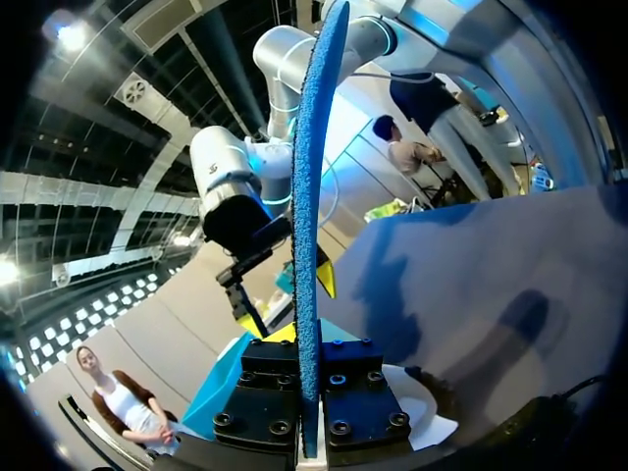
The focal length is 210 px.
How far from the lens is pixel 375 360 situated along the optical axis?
71 millimetres

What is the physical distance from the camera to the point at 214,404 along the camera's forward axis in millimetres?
330

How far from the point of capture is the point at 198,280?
94.37 inches

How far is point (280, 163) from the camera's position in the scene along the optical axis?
0.373m

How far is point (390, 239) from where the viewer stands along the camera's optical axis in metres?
0.632

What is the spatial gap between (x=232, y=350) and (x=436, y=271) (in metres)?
0.757

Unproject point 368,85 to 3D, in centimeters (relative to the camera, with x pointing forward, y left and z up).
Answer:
(187.9, -65.7, 181.1)

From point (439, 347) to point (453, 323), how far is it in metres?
0.038

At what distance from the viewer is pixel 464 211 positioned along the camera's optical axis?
356mm

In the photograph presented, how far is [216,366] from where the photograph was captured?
674 millimetres

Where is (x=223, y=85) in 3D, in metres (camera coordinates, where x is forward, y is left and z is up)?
(4.005, 2.367, 4.097)

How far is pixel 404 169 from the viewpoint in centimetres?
173.1

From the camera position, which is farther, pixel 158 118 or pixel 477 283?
pixel 158 118

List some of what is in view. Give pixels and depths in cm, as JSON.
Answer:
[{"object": "insole", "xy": [309, 196], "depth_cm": 5.8}]

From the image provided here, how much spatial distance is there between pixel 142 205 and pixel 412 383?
21.691ft

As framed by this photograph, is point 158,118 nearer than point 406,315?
No

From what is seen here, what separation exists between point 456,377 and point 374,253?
0.531 metres

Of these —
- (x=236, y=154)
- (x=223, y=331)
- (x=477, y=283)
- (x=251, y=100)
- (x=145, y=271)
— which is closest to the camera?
(x=477, y=283)
